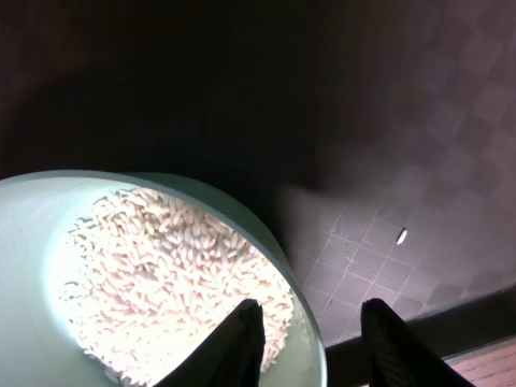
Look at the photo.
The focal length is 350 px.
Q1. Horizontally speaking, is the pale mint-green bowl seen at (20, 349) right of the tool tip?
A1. No.

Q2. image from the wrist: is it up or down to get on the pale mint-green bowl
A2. Down.

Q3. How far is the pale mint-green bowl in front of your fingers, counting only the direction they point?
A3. 1.5 centimeters.

